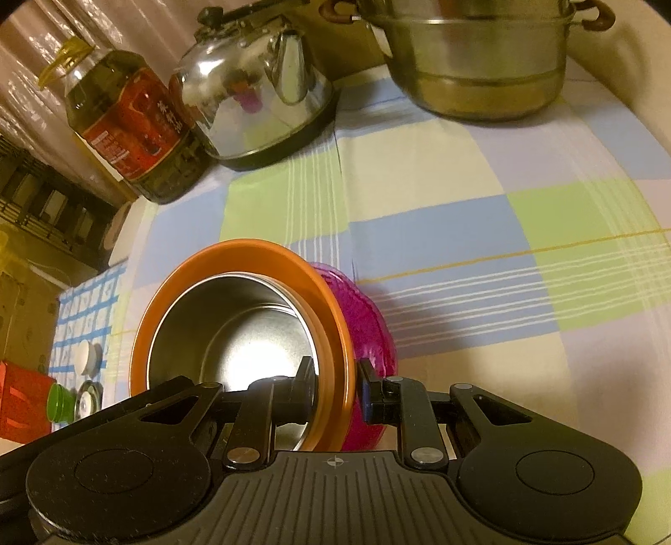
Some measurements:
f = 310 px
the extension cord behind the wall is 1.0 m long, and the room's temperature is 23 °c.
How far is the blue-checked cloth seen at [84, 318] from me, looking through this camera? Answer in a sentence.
The distance from the camera to the blue-checked cloth seen at [84, 318] is 97.6 centimeters.
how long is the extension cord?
1.0 m
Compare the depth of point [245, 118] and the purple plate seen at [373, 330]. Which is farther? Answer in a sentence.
Measured from the camera, the farther of point [245, 118] and the purple plate seen at [373, 330] is point [245, 118].
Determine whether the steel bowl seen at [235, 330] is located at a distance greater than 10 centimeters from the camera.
yes
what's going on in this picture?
a black gripper is over some nested bowls on a checked tablecloth, with a bottle, a kettle and a metal pot further back.
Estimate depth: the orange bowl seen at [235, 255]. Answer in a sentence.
The orange bowl seen at [235, 255] appears at a camera distance of 15.9 centimeters.
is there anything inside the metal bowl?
no, it looks empty
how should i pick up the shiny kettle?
by its handle, keeping it level
